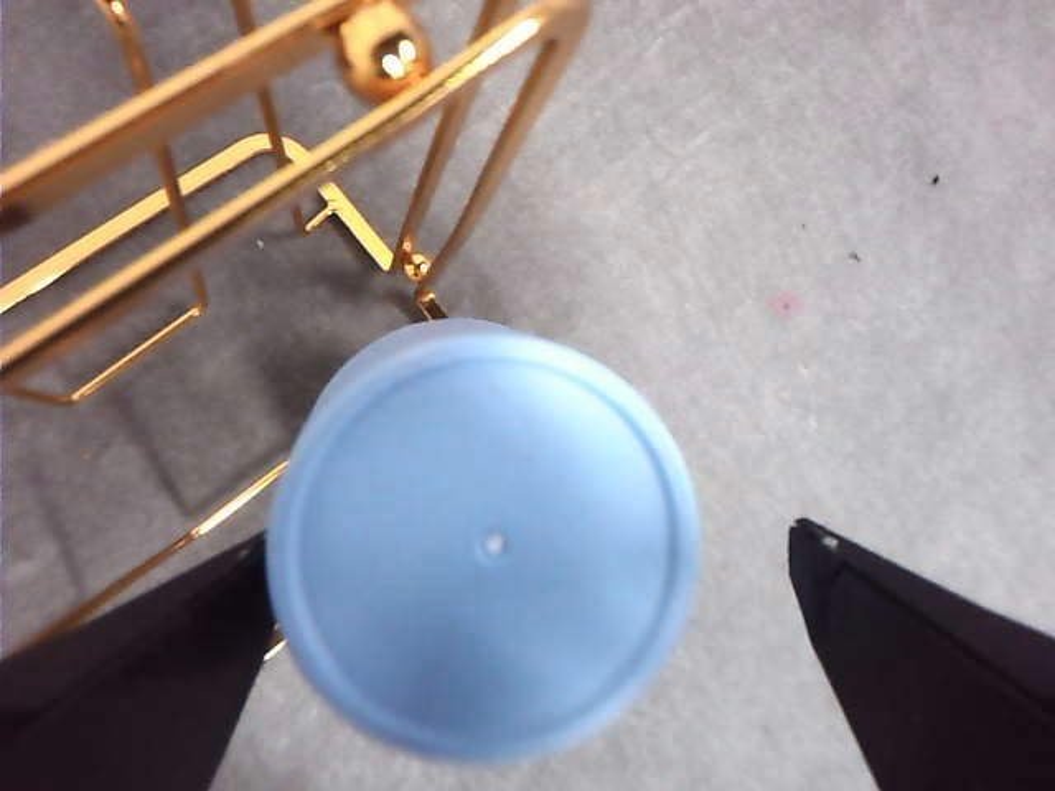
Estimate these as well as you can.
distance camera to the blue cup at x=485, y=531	9.5 centimetres.
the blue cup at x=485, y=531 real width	5.5 centimetres.
